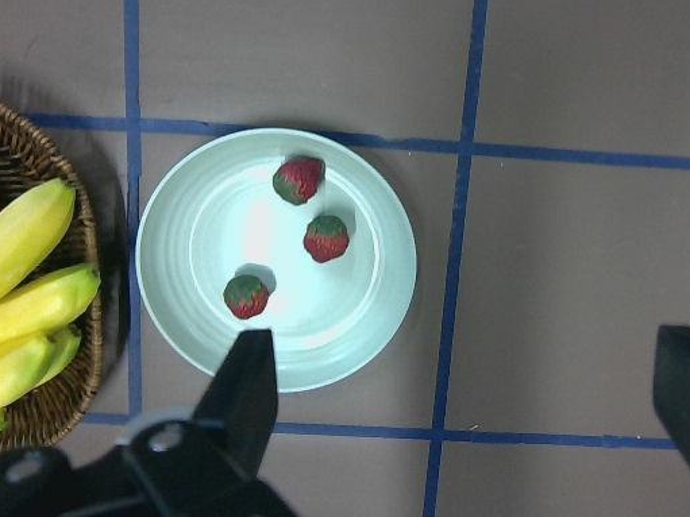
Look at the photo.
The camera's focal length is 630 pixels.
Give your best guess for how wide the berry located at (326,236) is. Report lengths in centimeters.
~3.1 centimeters

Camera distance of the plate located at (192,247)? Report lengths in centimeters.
~46.1 centimeters

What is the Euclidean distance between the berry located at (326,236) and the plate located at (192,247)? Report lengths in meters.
~0.103 meters

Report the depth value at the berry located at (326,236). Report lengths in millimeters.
~439 millimeters

